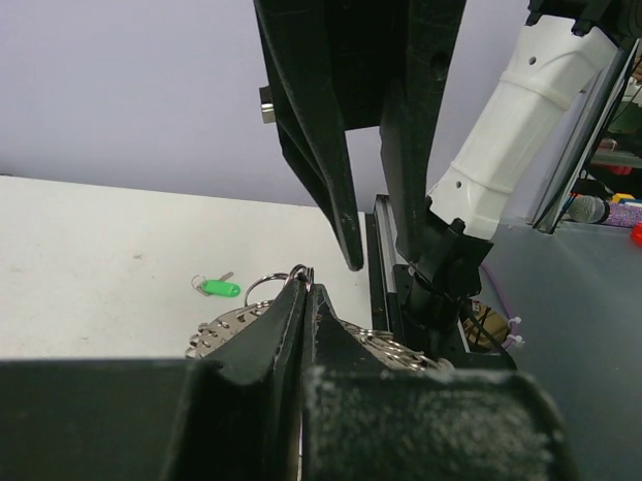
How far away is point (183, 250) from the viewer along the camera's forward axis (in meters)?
0.569

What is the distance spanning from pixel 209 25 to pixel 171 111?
15.1cm

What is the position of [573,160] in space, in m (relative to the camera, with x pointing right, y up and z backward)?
(0.403, 0.128, -0.643)

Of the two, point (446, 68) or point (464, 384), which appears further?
point (446, 68)

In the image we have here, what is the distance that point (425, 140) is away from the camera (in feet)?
0.524

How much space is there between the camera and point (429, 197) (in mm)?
414

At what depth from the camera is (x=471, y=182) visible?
14.98 inches

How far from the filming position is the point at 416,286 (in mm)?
457

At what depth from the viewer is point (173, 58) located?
2.040 feet

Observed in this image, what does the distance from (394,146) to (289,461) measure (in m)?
0.127

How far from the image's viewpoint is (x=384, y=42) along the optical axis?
0.155 meters

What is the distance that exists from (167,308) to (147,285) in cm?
5.2

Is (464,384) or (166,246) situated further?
(166,246)

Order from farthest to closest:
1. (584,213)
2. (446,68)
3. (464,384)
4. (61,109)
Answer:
1. (584,213)
2. (61,109)
3. (446,68)
4. (464,384)

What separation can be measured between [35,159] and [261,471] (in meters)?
0.853

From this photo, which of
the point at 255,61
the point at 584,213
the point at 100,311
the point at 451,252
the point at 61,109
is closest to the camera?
the point at 451,252

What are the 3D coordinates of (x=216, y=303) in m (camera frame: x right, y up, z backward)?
(-0.127, -0.077, -0.491)

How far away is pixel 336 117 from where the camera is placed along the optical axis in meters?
0.151

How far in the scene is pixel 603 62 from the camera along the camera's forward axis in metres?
0.328

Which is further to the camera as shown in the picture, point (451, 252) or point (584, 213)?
point (584, 213)

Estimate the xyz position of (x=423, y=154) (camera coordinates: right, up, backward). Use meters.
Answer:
(0.041, 0.034, -0.160)

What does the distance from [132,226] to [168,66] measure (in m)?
0.255

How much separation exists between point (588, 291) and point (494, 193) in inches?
12.87
